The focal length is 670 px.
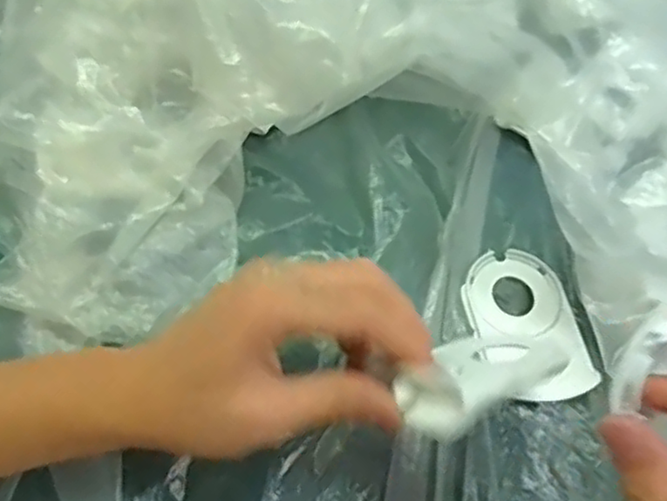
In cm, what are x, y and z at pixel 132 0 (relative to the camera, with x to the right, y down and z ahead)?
(-11.5, -14.3, 36.3)

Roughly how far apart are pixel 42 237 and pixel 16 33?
0.381 feet

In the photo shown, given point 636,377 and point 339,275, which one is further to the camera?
point 339,275

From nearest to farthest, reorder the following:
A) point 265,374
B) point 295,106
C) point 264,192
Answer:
point 265,374
point 295,106
point 264,192

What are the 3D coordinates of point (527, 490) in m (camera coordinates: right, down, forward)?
(0.096, 0.120, 0.355)

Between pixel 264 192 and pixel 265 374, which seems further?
pixel 264 192

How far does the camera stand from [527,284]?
38.9 centimetres

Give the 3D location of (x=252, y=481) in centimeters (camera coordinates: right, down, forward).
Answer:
(-3.9, 10.8, 32.1)

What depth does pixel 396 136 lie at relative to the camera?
0.407 m

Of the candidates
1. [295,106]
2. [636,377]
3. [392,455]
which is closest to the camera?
[636,377]

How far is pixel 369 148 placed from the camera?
1.308 feet

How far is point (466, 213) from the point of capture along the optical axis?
0.395m

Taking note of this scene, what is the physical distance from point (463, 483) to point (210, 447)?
13.7 cm

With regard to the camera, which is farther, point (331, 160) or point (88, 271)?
point (331, 160)

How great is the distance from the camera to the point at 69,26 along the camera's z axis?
34.9cm

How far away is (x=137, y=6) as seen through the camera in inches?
14.27

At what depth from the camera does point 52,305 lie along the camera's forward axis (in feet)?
1.053

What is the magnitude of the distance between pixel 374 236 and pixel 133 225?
0.434 ft

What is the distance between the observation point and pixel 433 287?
370 millimetres

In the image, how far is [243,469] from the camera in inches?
12.86

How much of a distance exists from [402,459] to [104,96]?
0.240m

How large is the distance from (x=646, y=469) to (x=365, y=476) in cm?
14.6

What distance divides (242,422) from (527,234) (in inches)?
8.66
